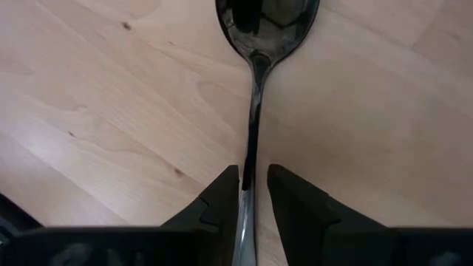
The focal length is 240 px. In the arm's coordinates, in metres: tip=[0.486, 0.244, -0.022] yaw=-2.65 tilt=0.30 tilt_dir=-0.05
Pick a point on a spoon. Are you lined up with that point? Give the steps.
Spoon: at (264, 25)
Spot straight below the gripper: (258, 172)
Offset right in the picture ≈ 0.004 m
Offset up in the picture ≈ 0.058 m
Picture right, in the arm's axes = (cos(yaw), sin(yaw)) = (cos(-2.65), sin(-2.65)) = (-0.882, -0.472)
Picture up, in the arm's axes = (-sin(yaw), cos(yaw)) = (0.472, -0.882)
Move = offset right × picture right + offset up × picture up = 0.004 × (-0.882, -0.472) + 0.058 × (0.472, -0.882) = (0.024, -0.053) m
Goal = tip + move = (0.486, 0.244) + (0.024, -0.053) = (0.510, 0.191) m
Distance to move = √(0.024² + (-0.053)²) = 0.058 m
Lined up (within 0.02 m)? 0.058 ≥ 0.02, so no
